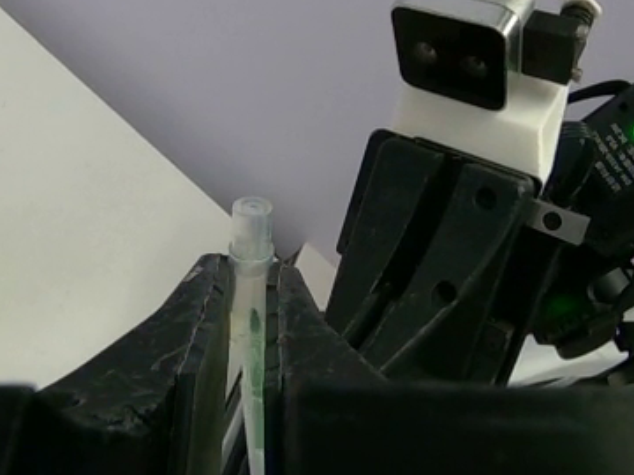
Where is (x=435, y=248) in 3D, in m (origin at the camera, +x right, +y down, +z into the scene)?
(0.038, 0.003, 0.225)

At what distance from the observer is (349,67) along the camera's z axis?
69.7 centimetres

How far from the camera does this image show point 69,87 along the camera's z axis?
692mm

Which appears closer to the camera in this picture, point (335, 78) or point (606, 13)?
point (606, 13)

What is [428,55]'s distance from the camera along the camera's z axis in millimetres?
237

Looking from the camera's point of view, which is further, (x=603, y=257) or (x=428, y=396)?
(x=603, y=257)

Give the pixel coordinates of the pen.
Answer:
[249, 299]

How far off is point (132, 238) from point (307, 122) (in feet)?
0.747

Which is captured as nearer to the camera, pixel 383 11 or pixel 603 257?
pixel 603 257

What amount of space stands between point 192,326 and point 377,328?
12.3 cm

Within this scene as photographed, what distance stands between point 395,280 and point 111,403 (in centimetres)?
16.7

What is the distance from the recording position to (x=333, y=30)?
26.71 inches

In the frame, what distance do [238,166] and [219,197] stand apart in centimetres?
5.1

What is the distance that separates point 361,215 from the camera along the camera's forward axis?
0.237 meters

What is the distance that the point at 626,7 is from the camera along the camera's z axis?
61.0cm

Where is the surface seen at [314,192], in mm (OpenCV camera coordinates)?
(-4, -51, 780)

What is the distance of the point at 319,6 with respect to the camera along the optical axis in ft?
2.193

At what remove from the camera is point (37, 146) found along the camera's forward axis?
613 millimetres
